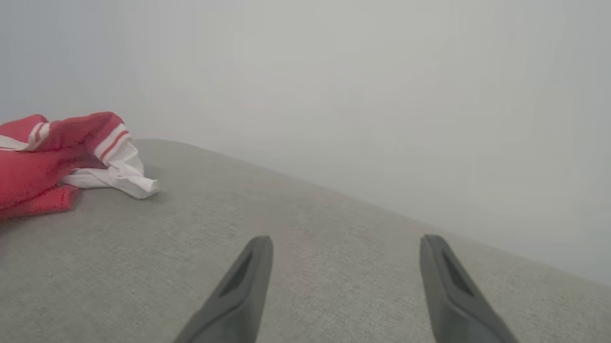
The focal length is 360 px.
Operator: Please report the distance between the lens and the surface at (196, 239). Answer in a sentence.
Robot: From the lens, the surface at (196, 239) is about 12.7 in away.
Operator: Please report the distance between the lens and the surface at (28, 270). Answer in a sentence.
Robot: From the lens, the surface at (28, 270) is about 11.5 in away.
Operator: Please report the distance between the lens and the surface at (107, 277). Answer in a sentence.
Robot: From the lens, the surface at (107, 277) is about 11.1 in away.
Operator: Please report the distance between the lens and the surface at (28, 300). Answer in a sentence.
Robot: From the lens, the surface at (28, 300) is about 10.4 in away.
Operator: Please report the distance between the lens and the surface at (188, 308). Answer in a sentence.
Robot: From the lens, the surface at (188, 308) is about 9.8 in away.
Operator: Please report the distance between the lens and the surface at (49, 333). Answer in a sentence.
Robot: From the lens, the surface at (49, 333) is about 9.3 in away.
